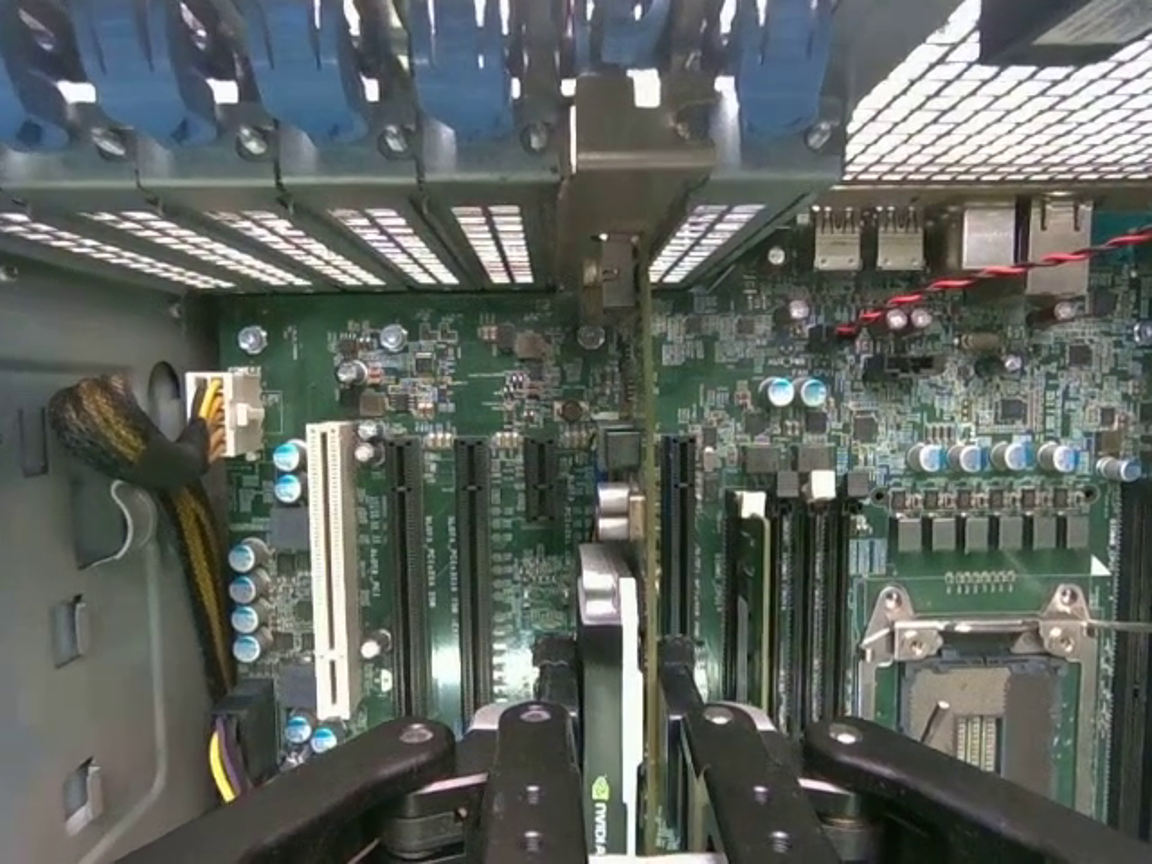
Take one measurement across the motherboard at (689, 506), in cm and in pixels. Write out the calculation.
Actual size ≈ 27.6 cm
Endpoints: (226, 477), (1117, 533)
Apparent size = √((1117 - 226)² + (533 - 477)²) = 893 px
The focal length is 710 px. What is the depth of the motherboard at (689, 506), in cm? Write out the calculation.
Depth = focal length · actual size / apparent size = 710 · 27.6 / 893 = 21.9 cm
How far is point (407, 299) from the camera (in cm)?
21.1
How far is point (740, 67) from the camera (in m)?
0.090
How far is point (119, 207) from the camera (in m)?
0.112
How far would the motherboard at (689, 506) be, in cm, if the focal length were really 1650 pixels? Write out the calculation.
Depth = focal length · actual size / apparent size = 1650 · 27.6 / 893 = 51.0 cm
